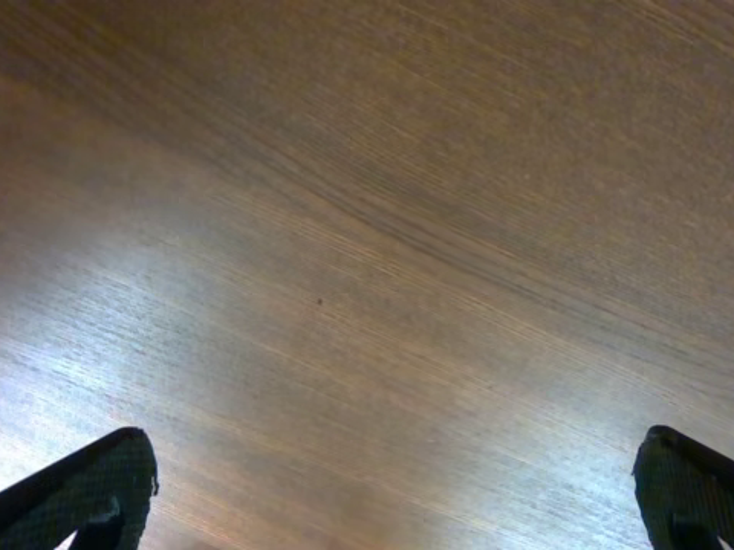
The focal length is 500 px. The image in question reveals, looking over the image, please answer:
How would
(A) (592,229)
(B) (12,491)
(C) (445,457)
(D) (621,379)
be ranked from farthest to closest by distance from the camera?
(C) (445,457) → (D) (621,379) → (A) (592,229) → (B) (12,491)

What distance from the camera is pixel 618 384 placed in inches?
12.26

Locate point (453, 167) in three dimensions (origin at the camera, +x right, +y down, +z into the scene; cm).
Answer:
(5.0, -6.2, 28.4)

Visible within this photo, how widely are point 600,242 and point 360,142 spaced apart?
0.153m

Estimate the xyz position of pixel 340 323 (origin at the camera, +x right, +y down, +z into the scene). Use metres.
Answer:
(-0.017, 0.031, 0.327)

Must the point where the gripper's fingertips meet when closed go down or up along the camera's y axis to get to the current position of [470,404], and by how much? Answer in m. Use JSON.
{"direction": "down", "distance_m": 0.054}

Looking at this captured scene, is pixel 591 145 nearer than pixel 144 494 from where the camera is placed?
No

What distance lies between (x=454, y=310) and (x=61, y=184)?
261mm

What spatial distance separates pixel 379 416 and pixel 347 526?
10.5cm

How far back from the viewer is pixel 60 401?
38.3cm

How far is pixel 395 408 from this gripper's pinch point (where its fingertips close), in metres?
0.254

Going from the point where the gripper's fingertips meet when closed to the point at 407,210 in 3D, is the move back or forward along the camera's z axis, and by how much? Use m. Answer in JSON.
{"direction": "forward", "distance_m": 0.201}

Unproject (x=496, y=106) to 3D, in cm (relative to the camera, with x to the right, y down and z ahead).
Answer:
(7.2, -9.3, 27.0)

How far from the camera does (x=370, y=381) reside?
33.8 cm

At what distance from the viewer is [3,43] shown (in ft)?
0.992

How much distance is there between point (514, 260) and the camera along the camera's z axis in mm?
296

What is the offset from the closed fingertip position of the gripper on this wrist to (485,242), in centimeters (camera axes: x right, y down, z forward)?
(6.6, -5.4, 20.0)

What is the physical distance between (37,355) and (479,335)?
12.39 inches

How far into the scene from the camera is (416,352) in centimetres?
32.6

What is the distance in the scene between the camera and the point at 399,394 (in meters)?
0.338

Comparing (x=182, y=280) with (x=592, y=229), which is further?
(x=182, y=280)

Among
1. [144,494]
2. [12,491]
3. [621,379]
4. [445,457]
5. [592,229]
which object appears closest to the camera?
[12,491]

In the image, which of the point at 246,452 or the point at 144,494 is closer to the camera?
the point at 144,494

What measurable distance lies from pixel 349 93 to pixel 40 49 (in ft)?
0.600

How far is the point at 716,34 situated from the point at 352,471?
35.1cm

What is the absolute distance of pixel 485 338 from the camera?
0.315 meters

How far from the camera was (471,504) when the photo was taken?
1.179 ft
